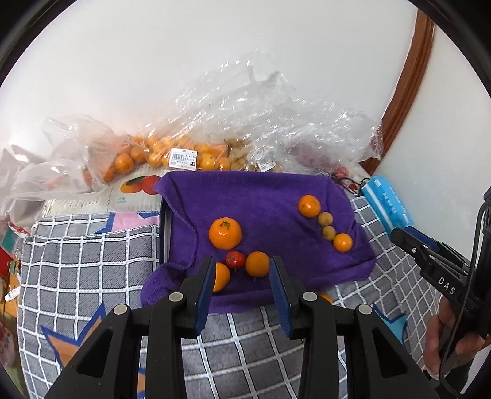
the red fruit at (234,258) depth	0.231 m
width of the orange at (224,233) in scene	0.043 m
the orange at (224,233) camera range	0.234 m
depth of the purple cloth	0.329 m
